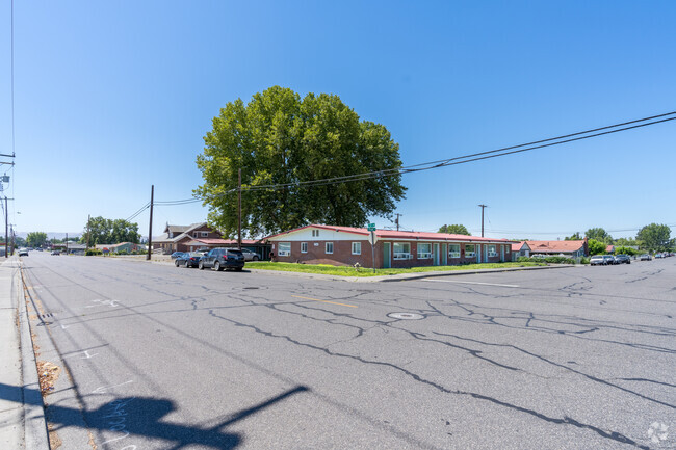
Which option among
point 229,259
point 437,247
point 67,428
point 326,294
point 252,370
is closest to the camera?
point 67,428

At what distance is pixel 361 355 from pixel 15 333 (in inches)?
284

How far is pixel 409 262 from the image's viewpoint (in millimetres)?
31000

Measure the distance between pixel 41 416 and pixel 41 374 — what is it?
5.60 ft

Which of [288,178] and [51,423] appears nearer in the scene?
[51,423]

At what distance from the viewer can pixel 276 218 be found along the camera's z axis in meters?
38.4

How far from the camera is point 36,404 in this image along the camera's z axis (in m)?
3.87

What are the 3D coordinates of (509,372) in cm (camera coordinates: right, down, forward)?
(243, 210, 480)

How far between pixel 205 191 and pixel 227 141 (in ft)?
19.8

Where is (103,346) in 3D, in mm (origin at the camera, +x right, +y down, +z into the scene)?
(-4267, 2214, 6141)

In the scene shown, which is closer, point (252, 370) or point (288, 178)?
point (252, 370)

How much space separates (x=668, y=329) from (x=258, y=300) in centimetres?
1056

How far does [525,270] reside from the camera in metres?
30.7

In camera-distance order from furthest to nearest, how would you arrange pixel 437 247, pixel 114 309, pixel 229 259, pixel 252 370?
pixel 437 247 > pixel 229 259 > pixel 114 309 > pixel 252 370

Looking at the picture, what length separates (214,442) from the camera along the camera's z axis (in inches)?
122

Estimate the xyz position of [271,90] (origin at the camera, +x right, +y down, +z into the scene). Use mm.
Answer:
(-7411, -15056, 37875)

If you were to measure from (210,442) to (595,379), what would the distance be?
15.9 feet

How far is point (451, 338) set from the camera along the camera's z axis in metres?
6.61

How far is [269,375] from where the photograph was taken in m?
4.67

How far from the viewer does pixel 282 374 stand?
4.70 meters

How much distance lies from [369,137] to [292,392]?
38.4 metres

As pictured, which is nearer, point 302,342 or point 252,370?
point 252,370

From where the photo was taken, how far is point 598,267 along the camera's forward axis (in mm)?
40344
